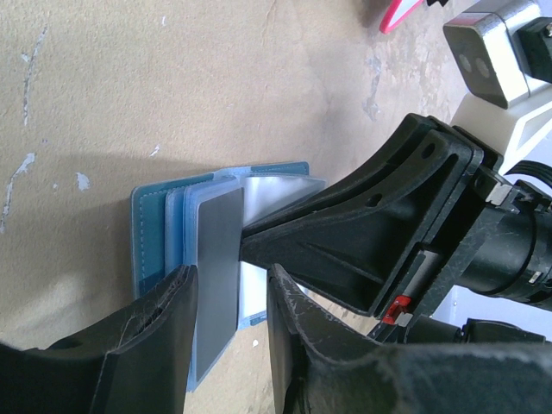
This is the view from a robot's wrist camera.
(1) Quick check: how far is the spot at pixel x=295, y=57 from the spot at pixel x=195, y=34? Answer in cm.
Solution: about 8.6 centimetres
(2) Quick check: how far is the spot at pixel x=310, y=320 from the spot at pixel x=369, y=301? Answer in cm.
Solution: about 12.2 centimetres
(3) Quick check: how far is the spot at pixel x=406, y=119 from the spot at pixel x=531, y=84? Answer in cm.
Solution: about 5.6 centimetres
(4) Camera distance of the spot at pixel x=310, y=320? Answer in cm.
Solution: about 8.8 centimetres
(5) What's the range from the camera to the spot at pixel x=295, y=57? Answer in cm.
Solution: about 24.6 centimetres
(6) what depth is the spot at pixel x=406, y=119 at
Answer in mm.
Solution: about 205 millimetres
